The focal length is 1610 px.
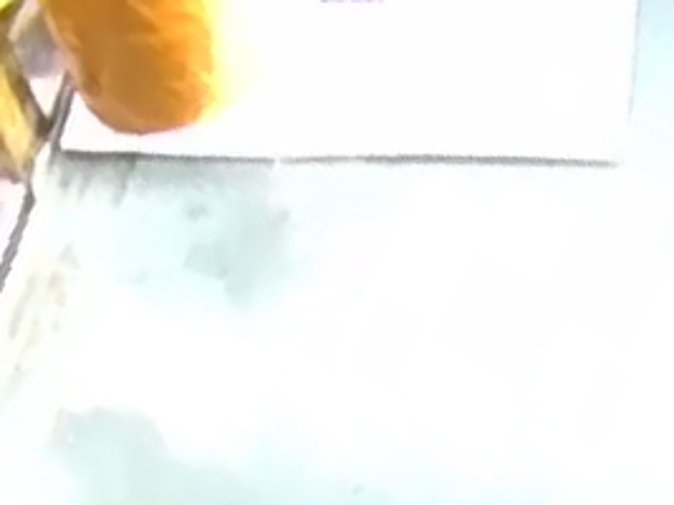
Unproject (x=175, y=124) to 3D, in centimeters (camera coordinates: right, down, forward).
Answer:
(-6.0, -4.8, 62.5)

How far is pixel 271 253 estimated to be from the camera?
0.587 meters

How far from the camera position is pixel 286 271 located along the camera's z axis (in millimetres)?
579

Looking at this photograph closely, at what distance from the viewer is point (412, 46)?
2.091 feet

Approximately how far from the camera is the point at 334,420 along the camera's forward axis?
1.767ft

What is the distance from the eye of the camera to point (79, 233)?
609 millimetres

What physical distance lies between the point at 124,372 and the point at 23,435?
37 millimetres

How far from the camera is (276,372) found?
21.76 inches

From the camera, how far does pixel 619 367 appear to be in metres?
0.530

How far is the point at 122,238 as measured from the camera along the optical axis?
0.605m

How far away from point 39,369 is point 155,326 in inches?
1.62

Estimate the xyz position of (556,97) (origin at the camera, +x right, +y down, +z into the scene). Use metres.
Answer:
(0.084, -0.059, 0.616)

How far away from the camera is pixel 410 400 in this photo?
536 millimetres

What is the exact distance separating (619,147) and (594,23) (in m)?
0.057

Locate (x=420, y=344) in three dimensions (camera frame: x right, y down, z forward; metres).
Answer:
(0.028, 0.031, 0.547)

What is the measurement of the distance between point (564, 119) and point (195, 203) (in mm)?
140
